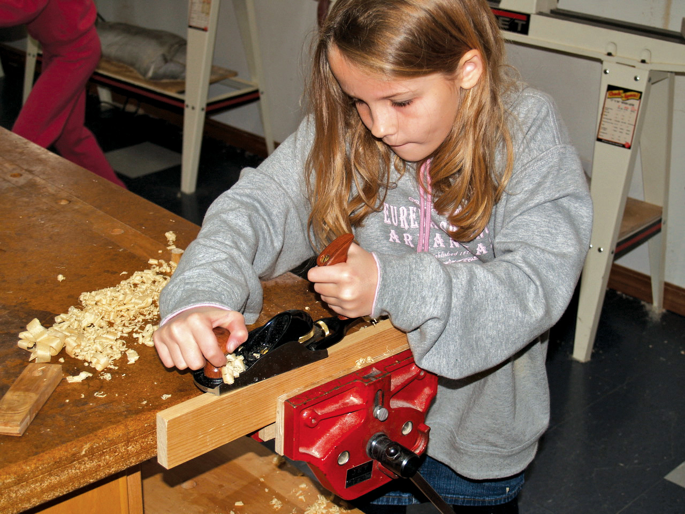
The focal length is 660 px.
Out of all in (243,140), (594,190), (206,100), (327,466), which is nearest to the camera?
(327,466)

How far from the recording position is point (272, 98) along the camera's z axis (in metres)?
3.93

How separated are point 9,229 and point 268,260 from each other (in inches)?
19.7

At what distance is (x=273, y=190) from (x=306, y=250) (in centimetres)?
14

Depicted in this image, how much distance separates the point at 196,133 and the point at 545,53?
5.68ft

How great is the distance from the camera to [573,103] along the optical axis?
271 cm

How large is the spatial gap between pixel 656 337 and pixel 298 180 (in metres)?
2.00

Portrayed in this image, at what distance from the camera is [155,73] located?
3637 millimetres

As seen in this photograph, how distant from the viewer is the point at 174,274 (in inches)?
37.5

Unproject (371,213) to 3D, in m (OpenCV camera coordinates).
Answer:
(0.05, -0.07, 1.14)

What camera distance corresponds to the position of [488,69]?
99 centimetres

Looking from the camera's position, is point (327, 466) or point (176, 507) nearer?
point (327, 466)

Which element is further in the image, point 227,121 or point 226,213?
point 227,121

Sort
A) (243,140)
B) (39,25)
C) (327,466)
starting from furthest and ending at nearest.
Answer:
1. (243,140)
2. (39,25)
3. (327,466)

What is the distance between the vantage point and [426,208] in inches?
43.4

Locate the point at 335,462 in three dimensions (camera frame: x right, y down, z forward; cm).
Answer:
(-1, 25, 82)

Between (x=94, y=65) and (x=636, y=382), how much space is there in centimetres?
264

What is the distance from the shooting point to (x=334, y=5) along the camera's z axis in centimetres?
99

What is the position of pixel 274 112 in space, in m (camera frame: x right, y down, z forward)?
(-0.41, -0.86, 3.95)

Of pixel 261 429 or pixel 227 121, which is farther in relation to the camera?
pixel 227 121

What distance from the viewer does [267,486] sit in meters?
1.19

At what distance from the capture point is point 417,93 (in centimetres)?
92

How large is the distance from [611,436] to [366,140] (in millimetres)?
1488
